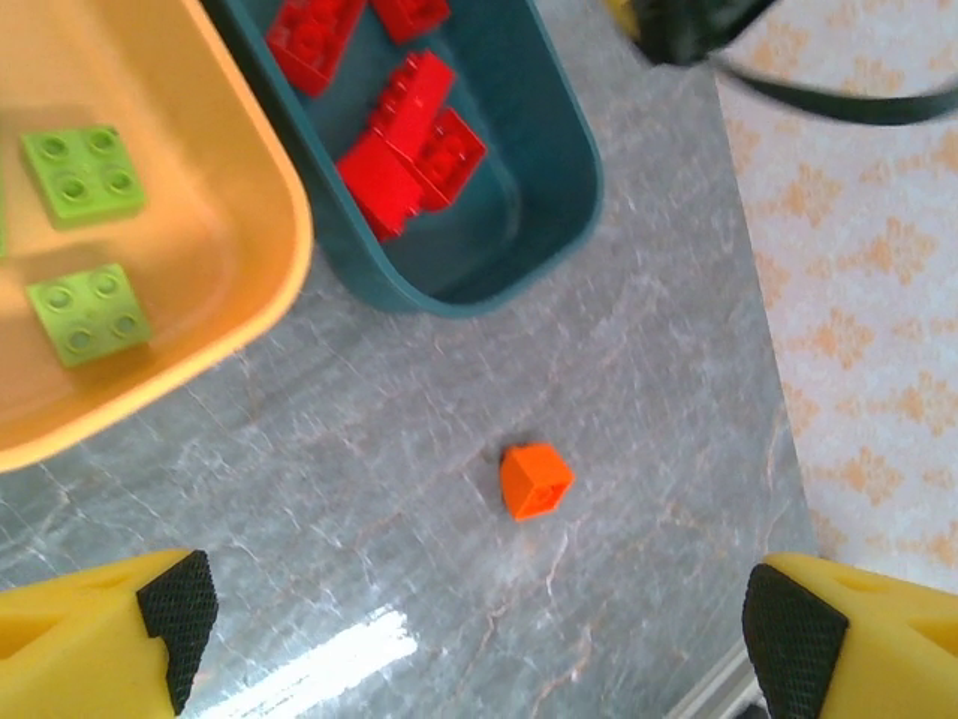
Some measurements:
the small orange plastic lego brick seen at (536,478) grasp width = 4.2 centimeters
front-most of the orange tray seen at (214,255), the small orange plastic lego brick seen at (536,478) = the orange tray
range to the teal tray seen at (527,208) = 36.7 centimeters
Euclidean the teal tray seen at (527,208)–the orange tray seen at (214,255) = 18.8 centimeters
